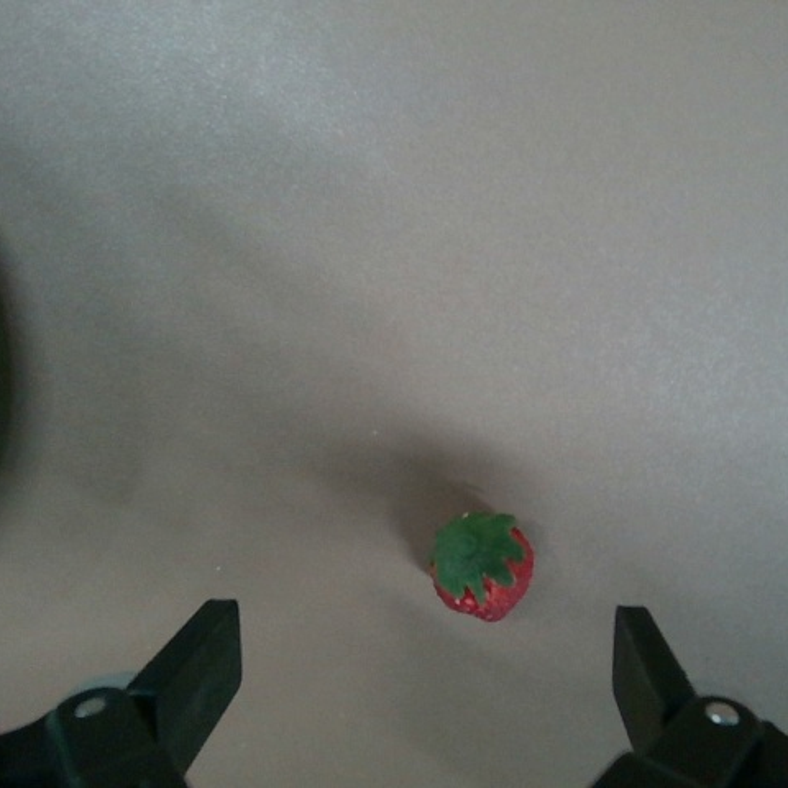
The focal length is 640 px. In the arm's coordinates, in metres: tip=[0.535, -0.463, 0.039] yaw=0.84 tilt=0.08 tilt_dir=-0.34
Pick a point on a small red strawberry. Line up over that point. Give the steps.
Small red strawberry: pixel (483, 558)
Going straight down, the gripper lands at: (432, 570)
Gap right in the image ≈ 0.015 m
Gap up in the image ≈ 0.015 m
Image right, in the arm's axes = (cos(yaw), sin(yaw)) = (cos(0.84), sin(0.84)) = (0.667, 0.745)
Image up, in the arm's axes = (-sin(yaw), cos(yaw)) = (-0.745, 0.667)
Move = gap right × image right + gap up × image up = 0.015 × (0.667, 0.745) + 0.015 × (-0.745, 0.667) = (-0.001, 0.021) m
Goal = tip + move = (0.535, -0.463) + (-0.001, 0.021) = (0.534, -0.442) m
Distance to move = √((-0.001)² + 0.021²) = 0.021 m
Already lined up (within 0.02 m)? 0.021 ≥ 0.02, so no
